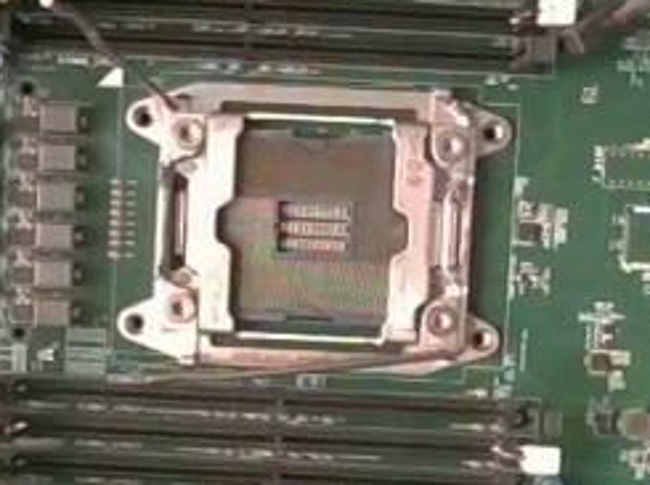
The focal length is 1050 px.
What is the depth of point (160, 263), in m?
0.284
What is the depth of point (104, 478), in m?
0.291
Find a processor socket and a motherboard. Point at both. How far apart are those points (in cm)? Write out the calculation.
Processor socket: pixel (314, 202), depth ~ 28.5 cm
Motherboard: pixel (248, 282), depth ~ 28.6 cm
Offset across the image ~ 2.8 cm
Depth offset = 28.6 - 28.5 = 0.1 cm
Straight-line distance = sqrt(offset across the image**2 + depth offset**2) = sqrt(2.8**2 + 0.1**2) = 2.8 cm
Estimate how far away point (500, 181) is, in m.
0.287
